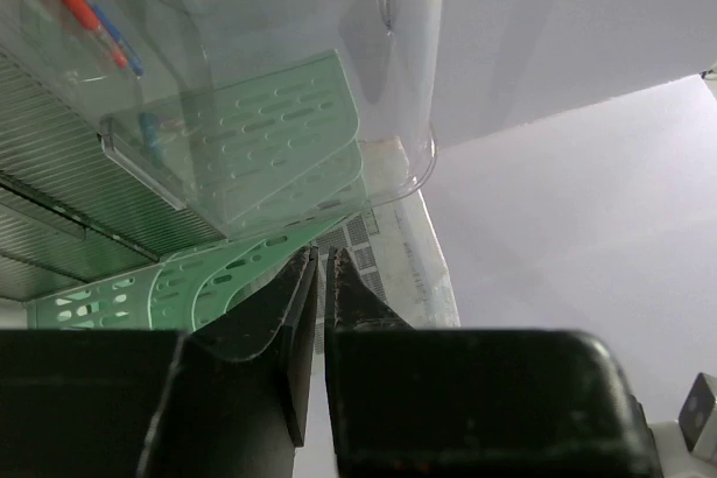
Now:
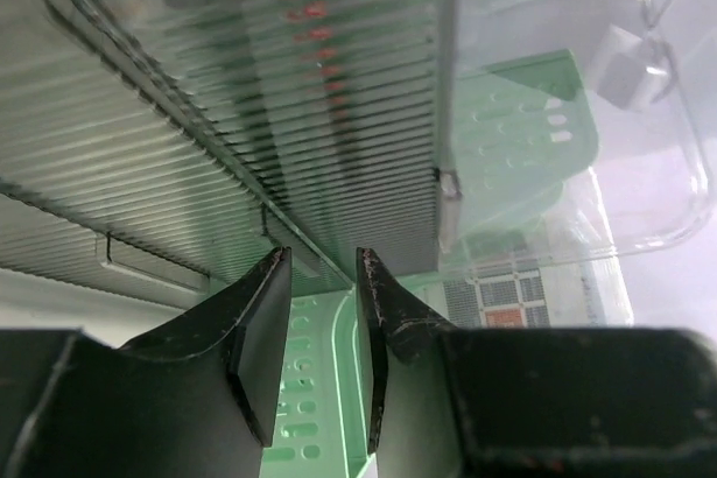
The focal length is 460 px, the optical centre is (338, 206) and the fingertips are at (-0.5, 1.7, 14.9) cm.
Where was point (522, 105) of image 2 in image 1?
[300, 97]
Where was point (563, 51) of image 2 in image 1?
[330, 51]
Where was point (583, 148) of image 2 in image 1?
[346, 124]
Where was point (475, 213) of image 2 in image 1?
[264, 190]
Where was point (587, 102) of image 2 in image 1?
[348, 88]
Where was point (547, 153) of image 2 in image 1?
[318, 132]
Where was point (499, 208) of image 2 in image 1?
[282, 183]
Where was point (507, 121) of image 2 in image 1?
[288, 111]
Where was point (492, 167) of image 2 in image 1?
[276, 149]
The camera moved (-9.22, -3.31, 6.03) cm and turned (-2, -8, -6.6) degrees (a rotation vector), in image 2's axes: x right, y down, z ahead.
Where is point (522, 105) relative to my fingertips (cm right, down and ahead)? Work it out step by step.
In image 1: (300, 97)
Lens distortion: small
Corrected for the turn = (300, 97) rotated by (2, 8, 6.6) degrees = (378, 80)
Parallax in x = 378 - 522 = -144 px
Pixels from centre = 378 - 338 = 40 px
Depth = (focal length · move right - pixels from centre · move ahead) / parallax = (460 · (-9.22) - 40 · 6.03) / (-144) = (-4241.2 - 241.2) / (-144) = -4482.4 / (-144) = 31.1 cm
Right of the camera ≈ 12.6 cm
Down from the camera ≈ -6.9 cm
From the fingertips = (right, down, depth) - fingertips = (12.6, -6.9, 31.1) - (-0.5, 1.7, 14.9) = (13.1, -8.6, 16.2) cm
Would closing now pinch that exact spot? no
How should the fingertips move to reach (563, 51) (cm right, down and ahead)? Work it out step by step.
In image 1: (330, 51)
Lens distortion: small
Corrected for the turn = (330, 51) rotated by (2, 8, 6.6) degrees = (414, 35)
Parallax in x = 414 - 563 = -149 px
Pixels from centre = 414 - 338 = 76 px
Depth = (focal length · move right - pixels from centre · move ahead) / parallax = (460 · (-9.22) - 76 · 6.03) / (-149) = (-4241.2 - 458.28) / (-149) = -4699.48 / (-149) = 31.5 cm
Right of the camera ≈ 15.6 cm
Down from the camera ≈ -10.7 cm
From the fingertips = (right, down, depth) - fingertips = (15.6, -10.7, 31.5) - (-0.5, 1.7, 14.9) = (16.1, -12.4, 16.6) cm
Would closing now pinch that exact spot? no
